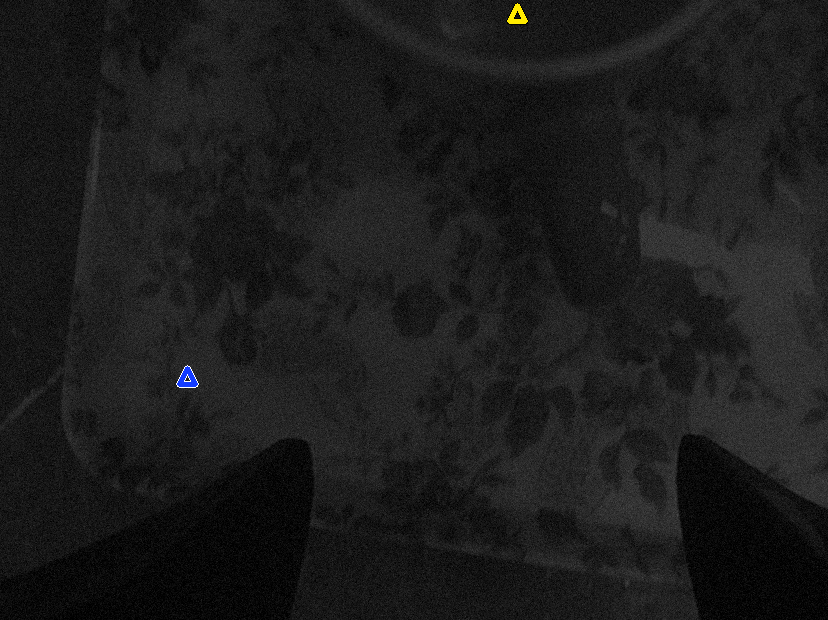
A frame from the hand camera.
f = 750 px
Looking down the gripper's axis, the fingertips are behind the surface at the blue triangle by 6 centimeters.
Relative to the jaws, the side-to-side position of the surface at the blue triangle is 9 centimeters left.
